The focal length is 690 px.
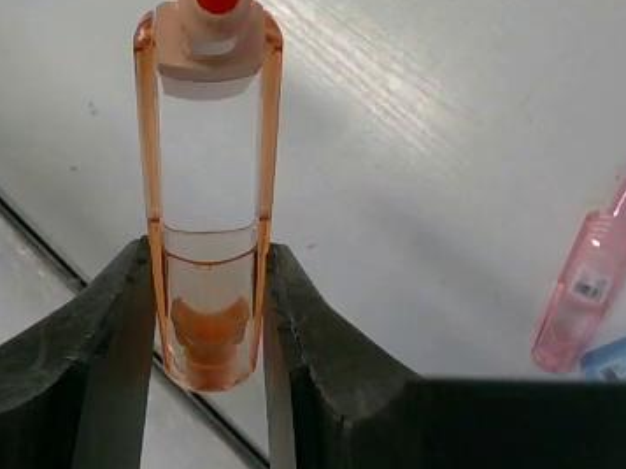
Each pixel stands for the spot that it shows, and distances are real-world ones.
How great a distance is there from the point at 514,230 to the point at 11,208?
0.312 m

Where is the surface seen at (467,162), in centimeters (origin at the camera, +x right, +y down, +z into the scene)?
(8.2, -3.9, 37.8)

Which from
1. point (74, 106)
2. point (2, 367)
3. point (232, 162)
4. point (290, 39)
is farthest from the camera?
point (74, 106)

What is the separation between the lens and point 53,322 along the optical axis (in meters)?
0.097

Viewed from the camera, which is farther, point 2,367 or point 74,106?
point 74,106

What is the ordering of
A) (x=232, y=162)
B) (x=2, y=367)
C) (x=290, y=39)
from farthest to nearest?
(x=290, y=39) > (x=232, y=162) > (x=2, y=367)

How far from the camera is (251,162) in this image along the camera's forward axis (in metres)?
0.127

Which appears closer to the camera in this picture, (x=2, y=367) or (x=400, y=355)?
(x=2, y=367)

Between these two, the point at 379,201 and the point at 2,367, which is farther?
the point at 379,201

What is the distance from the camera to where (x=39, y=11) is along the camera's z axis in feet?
1.401

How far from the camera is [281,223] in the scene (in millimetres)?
400

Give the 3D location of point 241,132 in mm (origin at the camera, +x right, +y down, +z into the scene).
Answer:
(-13, -19, 124)

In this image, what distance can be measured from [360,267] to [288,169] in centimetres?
6.9

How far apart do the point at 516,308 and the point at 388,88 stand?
0.442ft

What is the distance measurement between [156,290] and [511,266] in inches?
10.78

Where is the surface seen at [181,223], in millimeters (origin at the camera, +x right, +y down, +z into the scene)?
(-25, -2, 131)

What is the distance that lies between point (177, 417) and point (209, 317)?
29.0cm

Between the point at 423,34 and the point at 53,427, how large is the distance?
0.351 m

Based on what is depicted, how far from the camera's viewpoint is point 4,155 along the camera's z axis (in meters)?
0.437

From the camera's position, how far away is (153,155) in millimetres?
123

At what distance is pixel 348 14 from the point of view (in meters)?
0.387

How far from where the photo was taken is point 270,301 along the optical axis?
4.37 inches

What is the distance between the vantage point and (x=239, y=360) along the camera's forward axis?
15.1 centimetres
